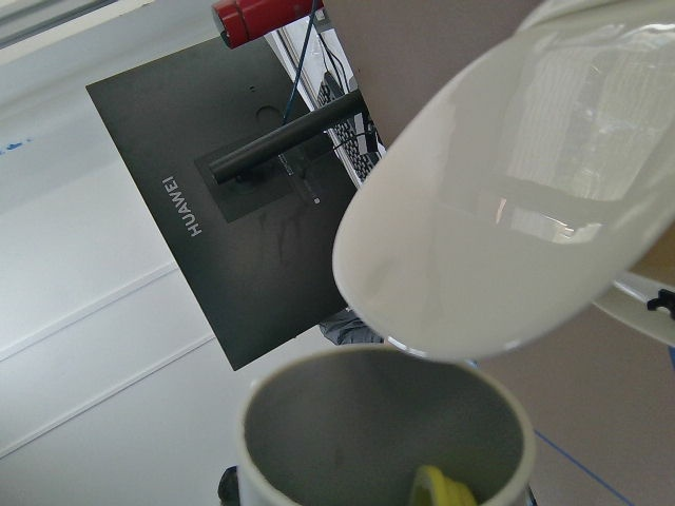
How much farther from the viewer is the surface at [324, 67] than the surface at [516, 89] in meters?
0.883 m

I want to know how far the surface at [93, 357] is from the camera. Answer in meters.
2.431 m

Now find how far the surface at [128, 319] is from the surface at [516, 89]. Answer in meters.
2.599 m

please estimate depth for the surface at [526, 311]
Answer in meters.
0.100 m

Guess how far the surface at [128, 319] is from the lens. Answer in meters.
2.461 m

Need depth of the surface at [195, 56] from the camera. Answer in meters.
0.836 m

